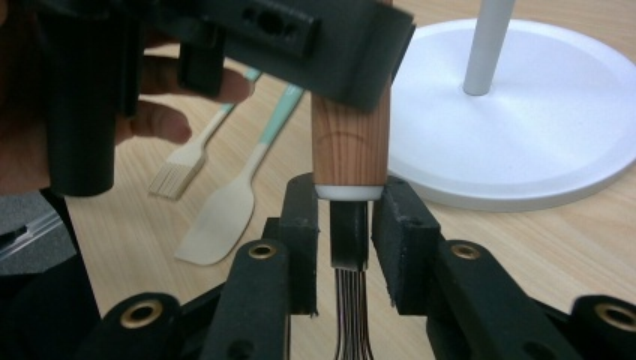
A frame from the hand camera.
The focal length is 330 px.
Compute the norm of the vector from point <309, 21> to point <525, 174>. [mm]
approximately 178 mm
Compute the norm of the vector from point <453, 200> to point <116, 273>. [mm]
approximately 226 mm
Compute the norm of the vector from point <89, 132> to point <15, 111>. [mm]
approximately 30 mm
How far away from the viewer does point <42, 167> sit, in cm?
approximately 15.9 cm
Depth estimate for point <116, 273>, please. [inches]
approximately 8.7 in
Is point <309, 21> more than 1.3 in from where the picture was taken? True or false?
true
